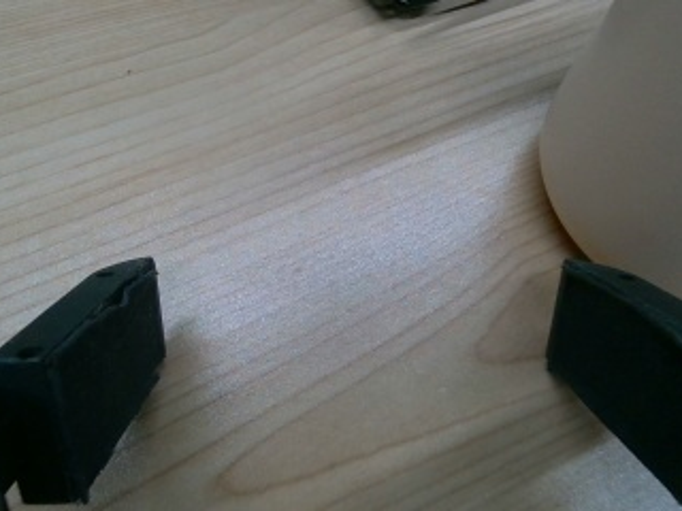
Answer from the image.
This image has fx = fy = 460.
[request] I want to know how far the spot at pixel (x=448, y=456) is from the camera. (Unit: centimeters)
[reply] About 9.3 cm.
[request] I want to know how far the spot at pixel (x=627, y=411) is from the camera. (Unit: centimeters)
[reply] About 7.4 cm.
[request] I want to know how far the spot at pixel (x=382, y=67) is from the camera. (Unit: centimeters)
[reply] About 14.4 cm.
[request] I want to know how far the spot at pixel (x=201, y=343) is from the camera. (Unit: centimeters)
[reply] About 10.0 cm.
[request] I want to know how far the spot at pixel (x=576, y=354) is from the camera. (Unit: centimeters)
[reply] About 8.4 cm.
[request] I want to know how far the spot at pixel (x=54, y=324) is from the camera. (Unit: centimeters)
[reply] About 6.3 cm.
